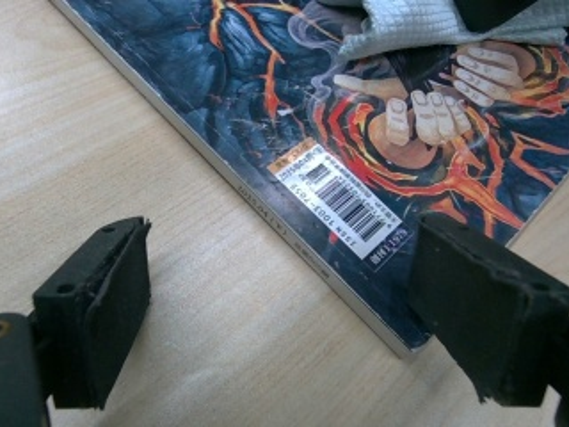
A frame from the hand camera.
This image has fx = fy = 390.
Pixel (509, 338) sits 2.6 in from the camera.
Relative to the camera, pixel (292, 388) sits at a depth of 3.8 in.
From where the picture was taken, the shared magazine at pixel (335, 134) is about 5.1 in away.
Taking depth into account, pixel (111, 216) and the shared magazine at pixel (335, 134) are 3.0 in apart.
